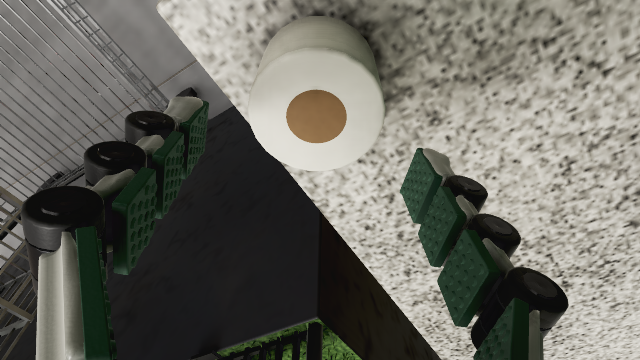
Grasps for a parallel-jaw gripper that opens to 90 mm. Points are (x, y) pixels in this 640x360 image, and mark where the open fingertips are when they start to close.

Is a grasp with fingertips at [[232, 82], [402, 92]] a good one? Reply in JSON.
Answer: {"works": true}

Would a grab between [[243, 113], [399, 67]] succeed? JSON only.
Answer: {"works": true}

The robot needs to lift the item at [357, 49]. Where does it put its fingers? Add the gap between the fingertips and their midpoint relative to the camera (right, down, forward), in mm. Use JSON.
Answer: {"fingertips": [[237, 83], [398, 92]], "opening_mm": 84, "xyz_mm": [-1, -48, 204]}

